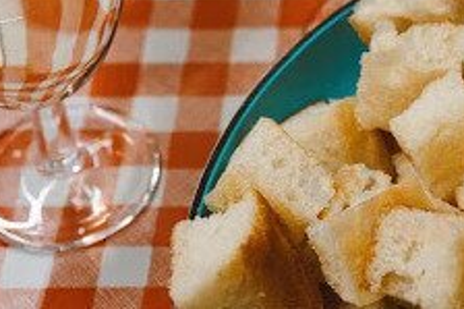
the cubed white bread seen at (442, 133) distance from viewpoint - 75.7 centimeters
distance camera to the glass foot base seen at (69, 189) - 83.8 centimeters
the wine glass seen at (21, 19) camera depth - 74.8 centimeters
